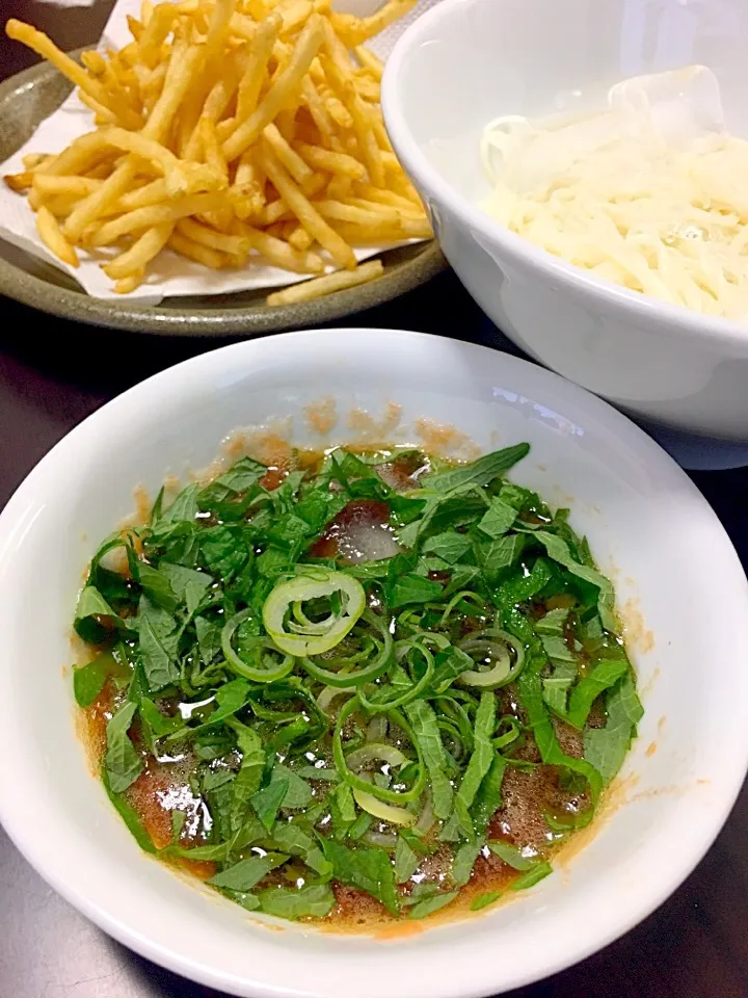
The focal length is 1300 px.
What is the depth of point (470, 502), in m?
0.274
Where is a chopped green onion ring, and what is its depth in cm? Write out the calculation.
Location: (361, 780)
Endpoints: (337, 724), (417, 799)
Apparent span = √((417 - 337)² + (799 - 724)²) = 110 px
Physical span ≈ 1.9 cm
Depth = focal length · physical span / apparent span = 1300 · 1.9 / 110 = 22.5 cm
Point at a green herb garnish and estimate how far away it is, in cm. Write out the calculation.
Location: (356, 681)
Endpoints: (78, 668), (639, 702)
Apparent span = √((639 - 78)² + (702 - 668)²) = 562 px
Physical span ≈ 10.6 cm
Depth = focal length · physical span / apparent span = 1300 · 10.6 / 562 = 24.5 cm
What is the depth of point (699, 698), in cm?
22.7
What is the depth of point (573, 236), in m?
0.275
